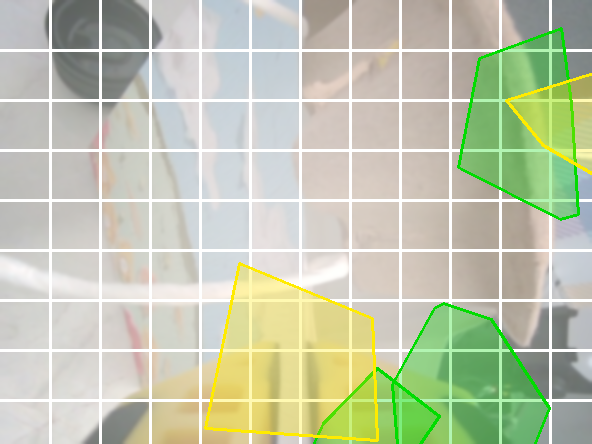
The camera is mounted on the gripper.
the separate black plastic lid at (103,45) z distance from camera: 12.6 inches.
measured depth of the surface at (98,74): 11.9 inches.
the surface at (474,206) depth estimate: 2.7 inches.
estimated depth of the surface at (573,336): 14.4 inches.
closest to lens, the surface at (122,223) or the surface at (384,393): The surface at (384,393).
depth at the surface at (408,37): 2.8 inches.
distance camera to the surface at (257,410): 2.3 inches.
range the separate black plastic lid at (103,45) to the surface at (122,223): 6.8 inches.
